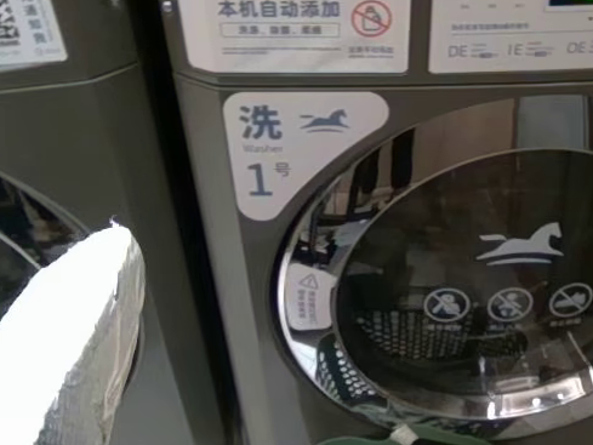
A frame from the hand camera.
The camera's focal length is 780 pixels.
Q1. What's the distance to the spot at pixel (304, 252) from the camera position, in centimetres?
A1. Maybe 84.7 cm.

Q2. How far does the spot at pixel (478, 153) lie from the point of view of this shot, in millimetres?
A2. 767 mm, roughly.

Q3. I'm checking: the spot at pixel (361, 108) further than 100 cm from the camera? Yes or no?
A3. No

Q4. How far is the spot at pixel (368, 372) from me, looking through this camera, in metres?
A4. I'd say 0.974 m.

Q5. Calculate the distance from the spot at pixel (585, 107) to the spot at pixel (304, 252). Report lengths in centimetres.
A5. They're about 32.0 cm apart.

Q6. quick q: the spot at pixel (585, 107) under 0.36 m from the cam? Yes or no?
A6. No

